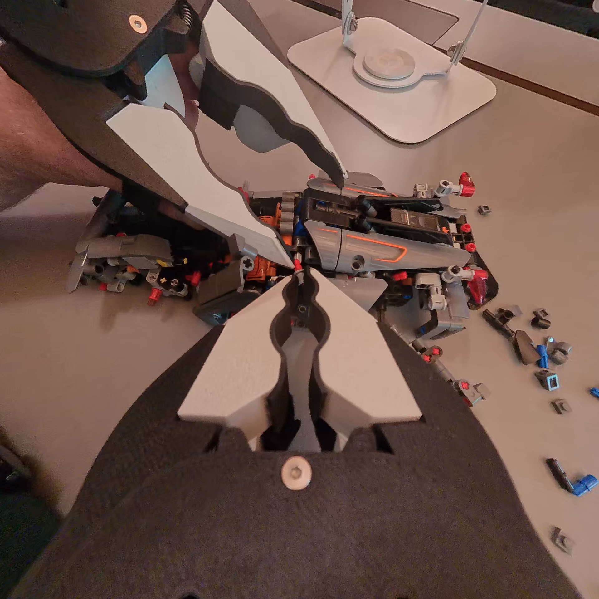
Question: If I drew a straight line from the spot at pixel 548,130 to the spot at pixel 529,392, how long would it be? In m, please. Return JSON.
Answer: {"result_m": 0.292}

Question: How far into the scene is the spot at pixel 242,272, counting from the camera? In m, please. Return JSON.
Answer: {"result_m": 0.131}

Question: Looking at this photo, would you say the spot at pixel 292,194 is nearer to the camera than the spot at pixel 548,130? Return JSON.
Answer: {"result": true}

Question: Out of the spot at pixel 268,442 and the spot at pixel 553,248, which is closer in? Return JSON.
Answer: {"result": "spot at pixel 268,442"}

